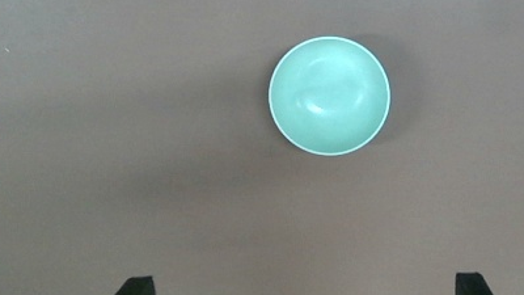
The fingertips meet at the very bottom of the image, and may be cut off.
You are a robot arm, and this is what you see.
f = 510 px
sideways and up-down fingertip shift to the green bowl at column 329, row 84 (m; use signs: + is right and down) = [0.003, -0.026]
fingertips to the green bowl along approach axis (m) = 0.442
